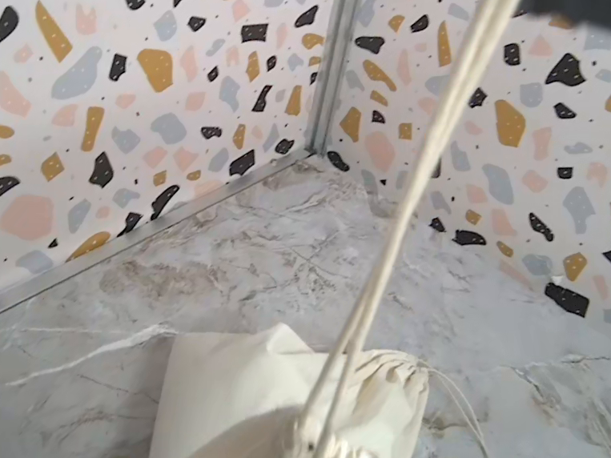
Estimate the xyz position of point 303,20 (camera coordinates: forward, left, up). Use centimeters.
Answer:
(77.7, 0.6, 28.9)

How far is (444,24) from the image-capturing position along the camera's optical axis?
75.0 cm

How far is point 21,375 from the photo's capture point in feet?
1.61

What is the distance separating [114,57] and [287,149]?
0.40 m

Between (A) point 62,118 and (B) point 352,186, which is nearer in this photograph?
(A) point 62,118

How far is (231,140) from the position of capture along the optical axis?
2.562 ft

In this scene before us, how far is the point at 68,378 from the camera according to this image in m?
0.50

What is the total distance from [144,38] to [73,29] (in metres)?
0.09

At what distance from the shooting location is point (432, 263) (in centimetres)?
73.6

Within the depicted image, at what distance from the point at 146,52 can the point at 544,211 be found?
1.844 ft

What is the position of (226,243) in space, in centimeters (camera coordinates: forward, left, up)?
(68.5, 10.4, -1.5)

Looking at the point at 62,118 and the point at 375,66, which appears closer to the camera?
the point at 62,118

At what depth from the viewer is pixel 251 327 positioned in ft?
1.94

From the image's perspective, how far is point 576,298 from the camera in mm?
786

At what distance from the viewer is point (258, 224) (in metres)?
0.73

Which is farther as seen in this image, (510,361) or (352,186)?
(352,186)

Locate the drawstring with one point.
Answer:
(416, 181)

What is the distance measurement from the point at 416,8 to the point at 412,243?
1.034 feet
